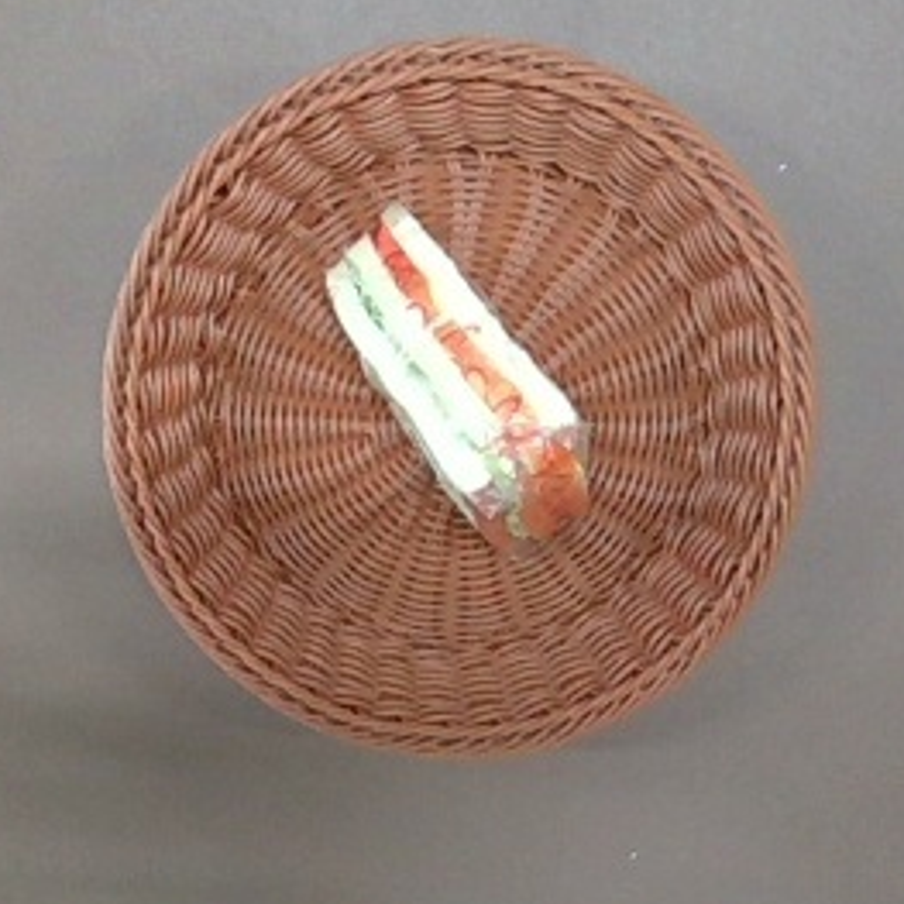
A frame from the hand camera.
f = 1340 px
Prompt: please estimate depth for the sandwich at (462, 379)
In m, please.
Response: 0.494 meters

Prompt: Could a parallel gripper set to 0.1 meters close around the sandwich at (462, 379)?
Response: yes

